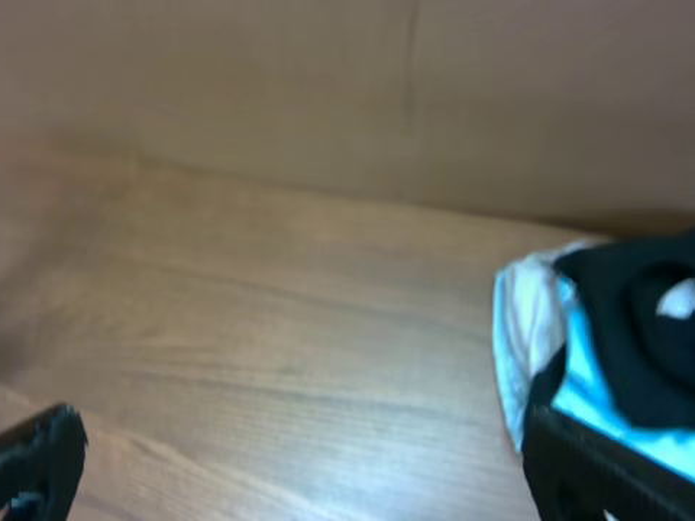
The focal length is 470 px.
[INFO] point x=68, y=450 range from camera: 8.5 cm.
[INFO] deeper object, point x=479, y=449 vs point x=60, y=339: Point x=60, y=339.
[INFO] distance camera to point x=611, y=390: 37.8 cm.
[INFO] closest between point x=116, y=304 and point x=561, y=301: Point x=561, y=301.
[INFO] depth to point x=342, y=375: 53.4 cm.
